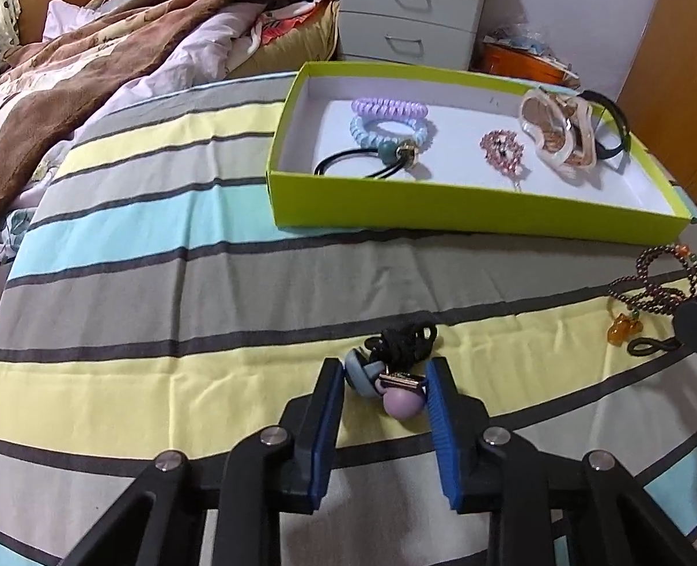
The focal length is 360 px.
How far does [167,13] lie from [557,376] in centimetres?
102.8

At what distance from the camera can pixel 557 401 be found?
5.05 inches

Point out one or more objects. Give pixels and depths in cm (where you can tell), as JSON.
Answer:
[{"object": "striped table", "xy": [169, 284], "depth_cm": 15.7}, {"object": "brown blanket", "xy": [71, 71]}]

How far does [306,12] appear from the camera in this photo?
0.763 meters

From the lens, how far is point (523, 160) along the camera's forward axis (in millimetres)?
220

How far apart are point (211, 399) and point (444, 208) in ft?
0.440

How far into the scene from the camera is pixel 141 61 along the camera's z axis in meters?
0.498

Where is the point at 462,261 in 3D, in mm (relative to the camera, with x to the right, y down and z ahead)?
(56, -11, 170)

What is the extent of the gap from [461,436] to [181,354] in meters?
0.116

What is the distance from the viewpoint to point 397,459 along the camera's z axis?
0.387 feet

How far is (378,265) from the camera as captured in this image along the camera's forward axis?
16.7 centimetres

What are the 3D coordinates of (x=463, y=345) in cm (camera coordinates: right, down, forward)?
(4.9, 2.7, 14.4)

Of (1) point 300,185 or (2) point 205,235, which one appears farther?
(2) point 205,235

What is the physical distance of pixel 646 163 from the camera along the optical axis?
0.198m

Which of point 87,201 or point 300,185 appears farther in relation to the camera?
point 87,201

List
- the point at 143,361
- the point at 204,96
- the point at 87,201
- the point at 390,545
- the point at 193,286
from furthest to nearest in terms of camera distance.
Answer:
the point at 204,96 → the point at 87,201 → the point at 193,286 → the point at 143,361 → the point at 390,545

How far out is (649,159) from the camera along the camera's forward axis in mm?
194

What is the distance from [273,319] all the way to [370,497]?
82 mm
